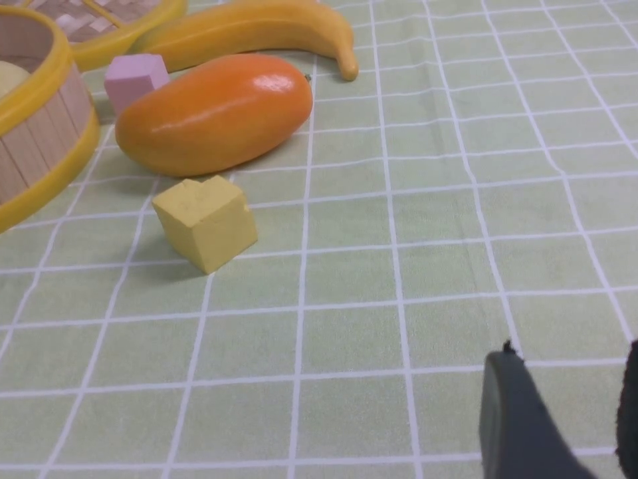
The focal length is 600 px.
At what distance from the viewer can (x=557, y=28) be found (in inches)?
18.99

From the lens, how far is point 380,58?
1.559 ft

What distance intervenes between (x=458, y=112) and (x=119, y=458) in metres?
0.30

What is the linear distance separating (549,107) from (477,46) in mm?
100

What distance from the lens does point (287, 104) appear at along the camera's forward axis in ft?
1.23

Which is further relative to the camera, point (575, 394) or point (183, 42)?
point (183, 42)

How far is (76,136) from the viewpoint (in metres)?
0.40

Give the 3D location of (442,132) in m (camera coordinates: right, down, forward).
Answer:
(0.081, -0.070, 0.394)

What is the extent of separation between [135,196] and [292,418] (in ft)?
0.63

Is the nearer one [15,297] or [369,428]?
[369,428]

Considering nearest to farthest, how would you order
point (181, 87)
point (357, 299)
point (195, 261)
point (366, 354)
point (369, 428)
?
point (369, 428), point (366, 354), point (357, 299), point (195, 261), point (181, 87)

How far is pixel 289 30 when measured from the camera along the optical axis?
1.583 ft

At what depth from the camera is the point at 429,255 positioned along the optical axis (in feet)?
1.03

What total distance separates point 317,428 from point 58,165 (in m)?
0.25

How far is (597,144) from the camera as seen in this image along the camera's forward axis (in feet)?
1.21

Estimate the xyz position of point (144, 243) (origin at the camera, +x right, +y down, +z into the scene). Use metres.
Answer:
(-0.100, 0.002, 0.345)

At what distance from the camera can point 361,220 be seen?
34.0 centimetres

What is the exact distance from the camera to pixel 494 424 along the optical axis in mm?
89

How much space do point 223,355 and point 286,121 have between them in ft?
0.54

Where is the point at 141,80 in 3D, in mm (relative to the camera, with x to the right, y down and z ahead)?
(-123, -110, 421)

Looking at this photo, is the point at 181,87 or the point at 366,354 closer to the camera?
the point at 366,354

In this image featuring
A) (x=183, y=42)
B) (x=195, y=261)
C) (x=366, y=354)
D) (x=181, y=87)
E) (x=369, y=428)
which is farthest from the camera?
(x=183, y=42)

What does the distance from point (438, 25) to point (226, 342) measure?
34.9cm
